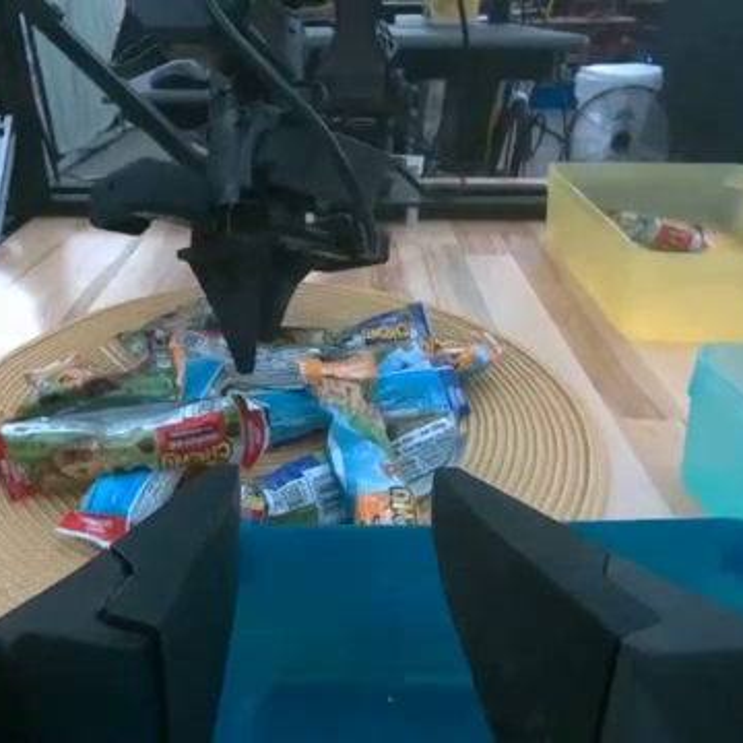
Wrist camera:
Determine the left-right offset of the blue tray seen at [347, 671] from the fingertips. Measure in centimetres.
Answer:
Right 1.5 cm.
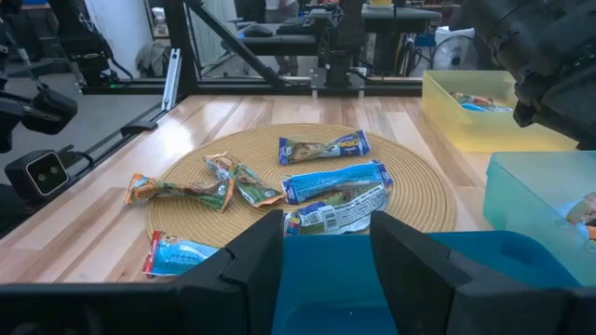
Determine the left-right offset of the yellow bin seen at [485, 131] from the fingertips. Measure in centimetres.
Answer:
Right 26.8 cm.
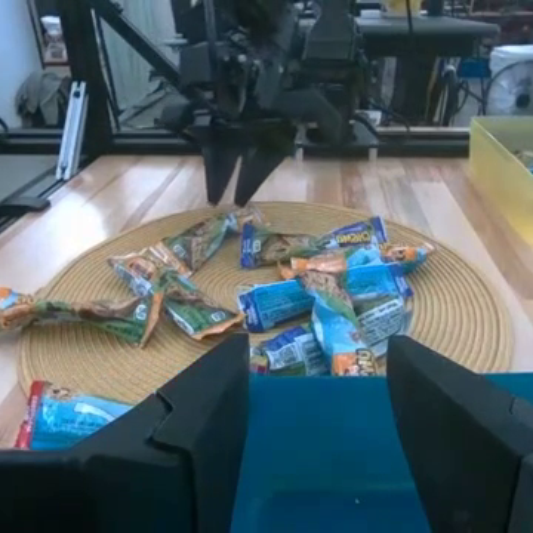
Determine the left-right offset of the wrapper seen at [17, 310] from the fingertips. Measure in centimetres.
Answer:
Left 19.7 cm.
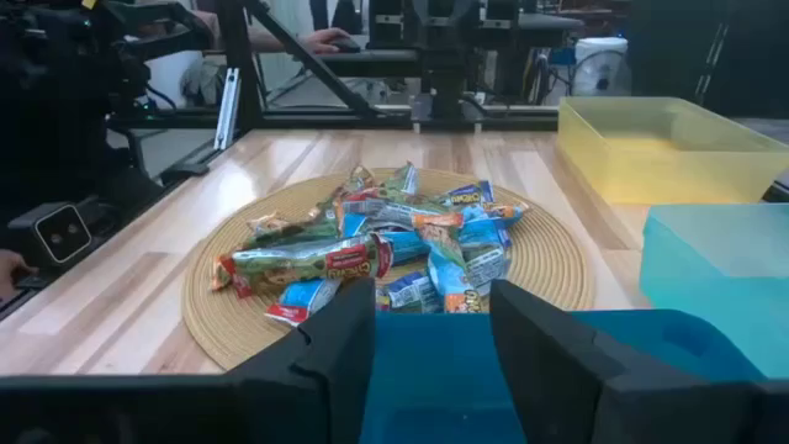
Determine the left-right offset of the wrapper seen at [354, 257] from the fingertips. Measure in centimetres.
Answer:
Left 4.2 cm.
